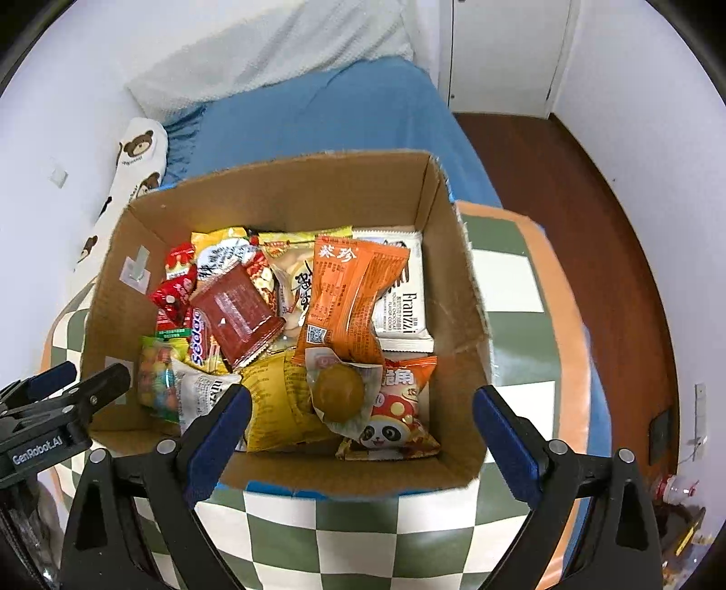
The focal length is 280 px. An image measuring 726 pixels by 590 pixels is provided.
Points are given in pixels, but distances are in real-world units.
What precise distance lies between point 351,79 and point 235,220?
1.085 metres

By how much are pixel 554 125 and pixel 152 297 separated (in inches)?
88.73

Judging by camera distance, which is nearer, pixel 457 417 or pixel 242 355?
pixel 457 417

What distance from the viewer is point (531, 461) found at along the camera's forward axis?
0.206 feet

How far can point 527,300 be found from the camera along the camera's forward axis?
25.6 centimetres

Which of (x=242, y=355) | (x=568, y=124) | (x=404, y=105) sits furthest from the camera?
(x=568, y=124)

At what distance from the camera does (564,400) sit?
214mm

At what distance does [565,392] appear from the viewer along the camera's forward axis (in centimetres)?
21.6

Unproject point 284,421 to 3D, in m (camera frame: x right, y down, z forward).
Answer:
(-0.062, 0.094, 0.210)

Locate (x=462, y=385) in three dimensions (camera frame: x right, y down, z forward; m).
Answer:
(0.071, 0.055, 0.182)

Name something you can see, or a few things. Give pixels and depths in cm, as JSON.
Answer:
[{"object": "white Franzzi pack", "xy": [406, 300], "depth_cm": 25.3}, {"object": "dark red pack", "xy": [238, 309], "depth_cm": 24.1}, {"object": "open cardboard box", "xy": [282, 191], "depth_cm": 24.3}, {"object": "blue sheet", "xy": [345, 114], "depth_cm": 82.5}, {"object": "orange pack", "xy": [352, 295], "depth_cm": 22.5}, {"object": "panda pack", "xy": [390, 418], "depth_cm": 19.7}]

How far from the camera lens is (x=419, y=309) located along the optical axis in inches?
9.96

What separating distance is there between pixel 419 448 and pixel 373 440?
40 mm

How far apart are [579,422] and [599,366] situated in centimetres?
105.0

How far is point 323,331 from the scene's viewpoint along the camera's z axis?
0.713 feet

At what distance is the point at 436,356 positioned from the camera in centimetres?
23.6

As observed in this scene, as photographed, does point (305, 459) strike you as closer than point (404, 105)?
Yes

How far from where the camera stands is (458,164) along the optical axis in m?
0.701
